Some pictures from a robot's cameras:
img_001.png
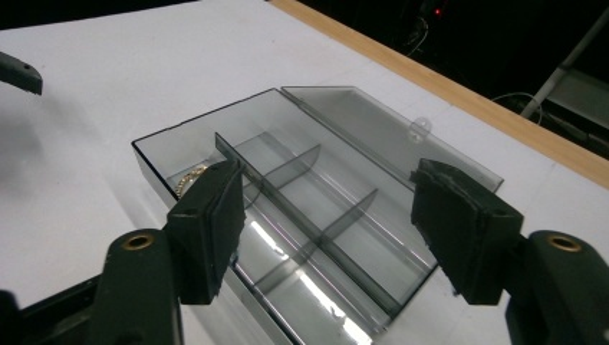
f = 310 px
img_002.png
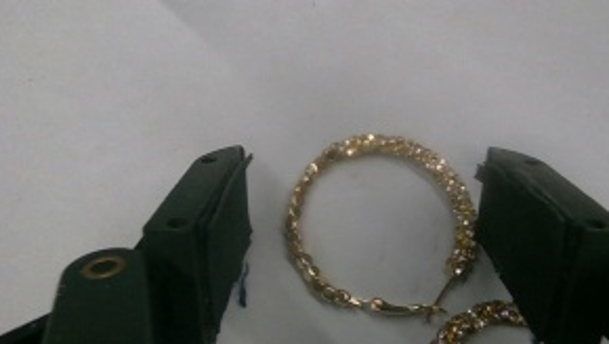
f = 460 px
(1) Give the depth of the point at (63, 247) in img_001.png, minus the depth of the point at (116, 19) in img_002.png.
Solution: 5.5 centimeters
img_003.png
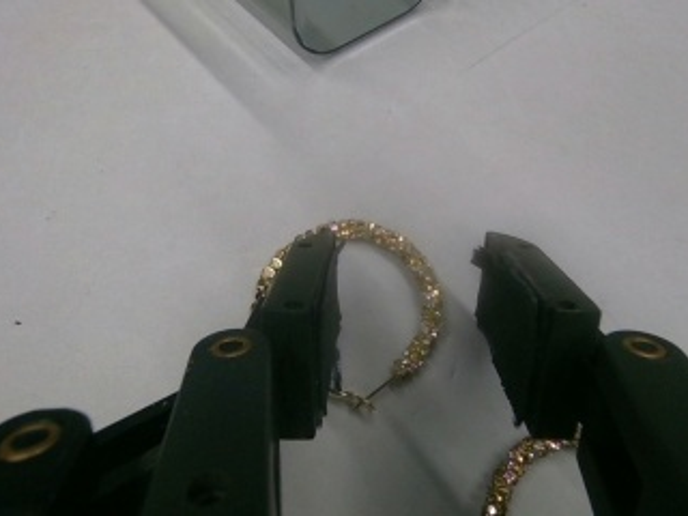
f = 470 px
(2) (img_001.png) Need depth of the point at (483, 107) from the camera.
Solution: Roughly 41.2 centimeters
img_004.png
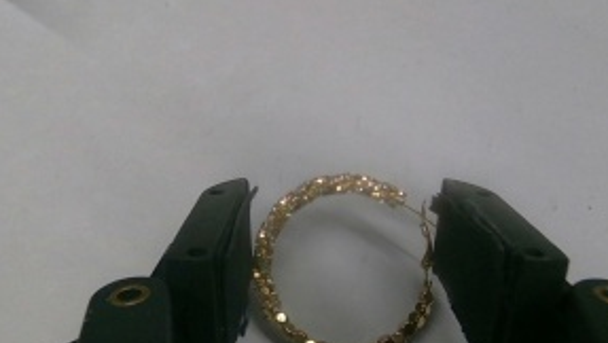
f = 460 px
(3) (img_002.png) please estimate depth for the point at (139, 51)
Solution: Roughly 13.3 centimeters
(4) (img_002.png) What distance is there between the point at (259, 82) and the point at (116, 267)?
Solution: Roughly 7.3 centimeters
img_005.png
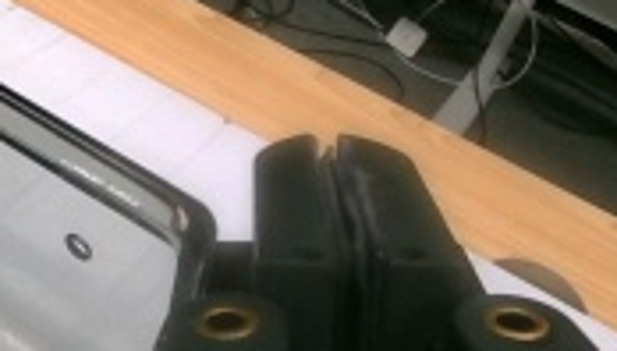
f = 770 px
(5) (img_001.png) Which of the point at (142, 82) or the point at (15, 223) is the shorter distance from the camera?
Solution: The point at (15, 223)
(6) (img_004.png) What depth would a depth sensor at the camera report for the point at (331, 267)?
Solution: Roughly 11.6 centimeters
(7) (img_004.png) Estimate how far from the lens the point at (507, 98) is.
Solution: Roughly 14.8 centimeters
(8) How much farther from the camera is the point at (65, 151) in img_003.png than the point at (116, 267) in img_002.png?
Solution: 6.7 centimeters
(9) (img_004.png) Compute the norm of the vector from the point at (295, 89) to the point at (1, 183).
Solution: Roughly 8.7 centimeters
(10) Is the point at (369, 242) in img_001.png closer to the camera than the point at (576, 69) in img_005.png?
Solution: Yes
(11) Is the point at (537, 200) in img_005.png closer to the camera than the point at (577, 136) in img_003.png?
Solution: No
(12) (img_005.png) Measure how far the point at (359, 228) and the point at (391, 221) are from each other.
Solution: Roughly 0.4 centimeters
